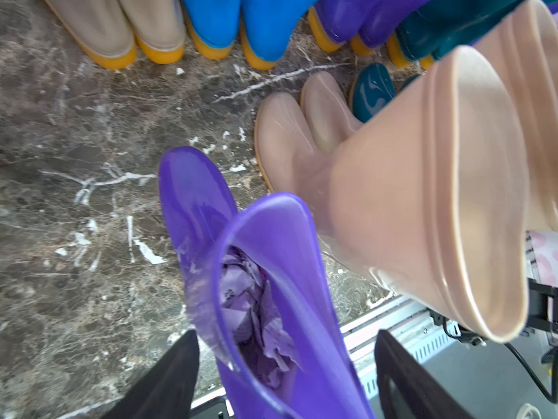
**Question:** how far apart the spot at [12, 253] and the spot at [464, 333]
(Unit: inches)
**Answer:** 29.6 in

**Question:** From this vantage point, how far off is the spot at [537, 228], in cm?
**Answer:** 19.0 cm

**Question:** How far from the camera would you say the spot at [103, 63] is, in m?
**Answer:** 0.296 m

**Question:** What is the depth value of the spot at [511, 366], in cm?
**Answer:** 53.6 cm

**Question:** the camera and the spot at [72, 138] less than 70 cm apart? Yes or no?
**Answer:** Yes

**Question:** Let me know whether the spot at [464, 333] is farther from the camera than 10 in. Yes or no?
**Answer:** Yes

